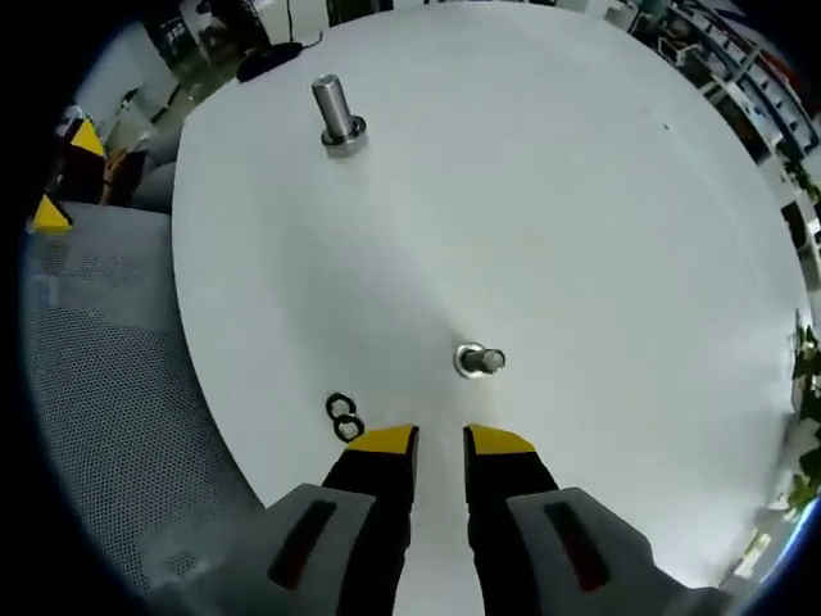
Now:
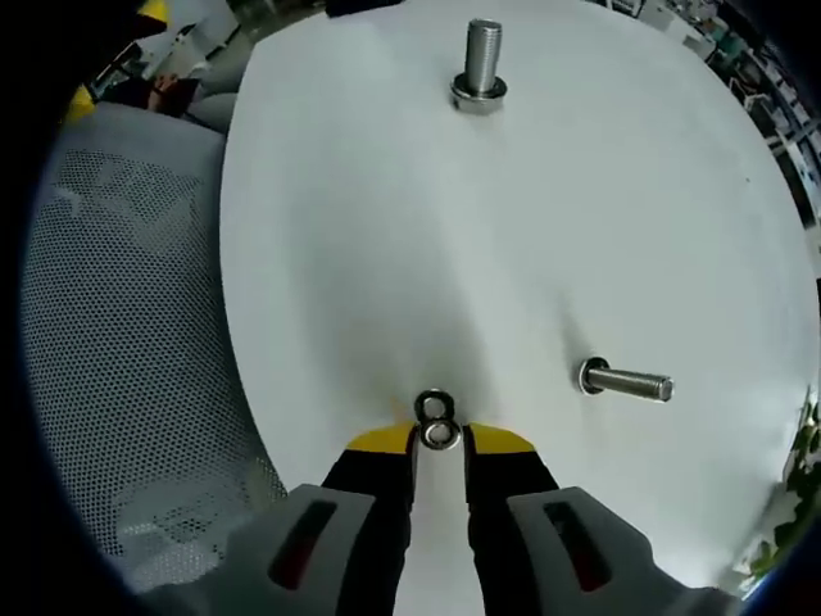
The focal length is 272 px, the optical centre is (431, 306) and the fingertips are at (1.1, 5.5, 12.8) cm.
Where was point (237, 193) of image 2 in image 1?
[185, 265]
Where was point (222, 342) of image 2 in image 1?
[194, 390]
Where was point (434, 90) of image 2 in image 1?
[310, 142]
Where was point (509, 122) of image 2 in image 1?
[379, 155]
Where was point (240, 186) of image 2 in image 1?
[186, 260]
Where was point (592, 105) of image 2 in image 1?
[461, 109]
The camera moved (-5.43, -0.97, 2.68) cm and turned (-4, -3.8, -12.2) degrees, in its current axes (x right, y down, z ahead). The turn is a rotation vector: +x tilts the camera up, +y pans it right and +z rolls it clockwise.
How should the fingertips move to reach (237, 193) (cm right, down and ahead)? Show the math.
In image 1: (185, 265)
Lens distortion: too large to triangulate
Depth ≈ 14.4 cm
Right of the camera ≈ -13.8 cm
Down from the camera ≈ -8.0 cm
From the fingertips = (right, down, depth) - fingertips = (-13.8, -8.0, 14.4) - (1.1, 5.5, 12.8) = (-14.9, -13.5, 1.6) cm
Would closing now pinch that exact spot? no
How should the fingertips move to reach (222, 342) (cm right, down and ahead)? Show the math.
In image 1: (194, 390)
Lens distortion: too large to triangulate
Depth ≈ 13.8 cm
Right of the camera ≈ -13.7 cm
Down from the camera ≈ 2.3 cm
From the fingertips = (right, down, depth) - fingertips = (-13.7, 2.3, 13.8) - (1.1, 5.5, 12.8) = (-14.8, -3.2, 1.0) cm
Would closing now pinch that exact spot? no
